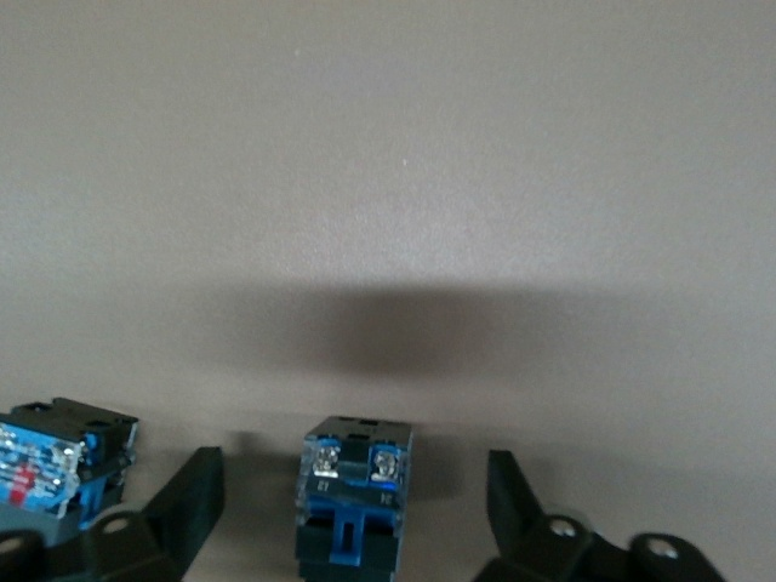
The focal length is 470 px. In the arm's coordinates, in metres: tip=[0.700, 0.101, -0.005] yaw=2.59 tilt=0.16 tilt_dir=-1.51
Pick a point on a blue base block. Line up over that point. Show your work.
Blue base block: at (355, 485)
Where the gripper would land: (360, 463)
Offset right in the image ≈ 0.004 m
Offset up in the image ≈ 0.005 m (measured in the arm's xy plane; from this camera angle, the point appears below the landing spot)
Image right, in the arm's axes = (cos(yaw), sin(yaw)) = (cos(2.59), sin(2.59)) = (-0.852, 0.524)
Image up, in the arm's axes = (-sin(yaw), cos(yaw)) = (-0.524, -0.852)
Move = offset right × image right + offset up × image up = 0.004 × (-0.852, 0.524) + 0.005 × (-0.524, -0.852) = (-0.006, -0.002) m
Target = tip + move = (0.700, 0.101) + (-0.006, -0.002) = (0.694, 0.099) m
Length of the move = √((-0.006)² + (-0.002)²) = 0.006 m
Already lined up (within 0.02 m)? 0.006 < 0.02, so yes
